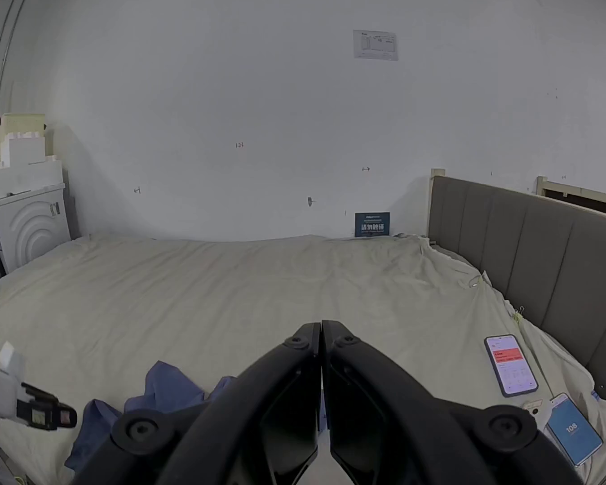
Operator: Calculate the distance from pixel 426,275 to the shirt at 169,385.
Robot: About 742 mm apart.
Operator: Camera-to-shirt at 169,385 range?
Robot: The shirt at 169,385 sits about 399 mm away.
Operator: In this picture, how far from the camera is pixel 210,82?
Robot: Its depth is about 1046 mm.
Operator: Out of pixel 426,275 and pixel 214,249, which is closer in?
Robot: Pixel 426,275 sits closer.
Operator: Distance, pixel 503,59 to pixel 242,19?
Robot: I'd say 1474 mm.
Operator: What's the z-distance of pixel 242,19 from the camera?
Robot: Around 925 mm.
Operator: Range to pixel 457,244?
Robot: The depth is 822 mm.
